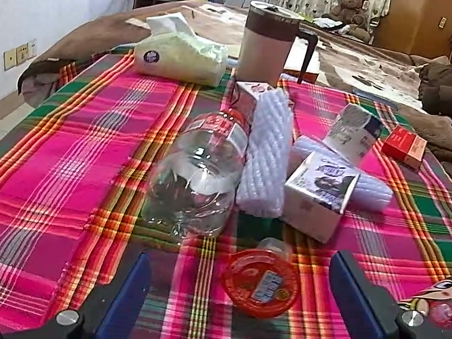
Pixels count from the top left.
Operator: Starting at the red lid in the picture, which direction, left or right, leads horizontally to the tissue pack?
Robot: left
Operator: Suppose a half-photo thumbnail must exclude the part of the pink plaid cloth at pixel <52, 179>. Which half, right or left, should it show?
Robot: right
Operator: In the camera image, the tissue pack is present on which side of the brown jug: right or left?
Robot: left
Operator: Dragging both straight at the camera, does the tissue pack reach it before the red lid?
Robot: no
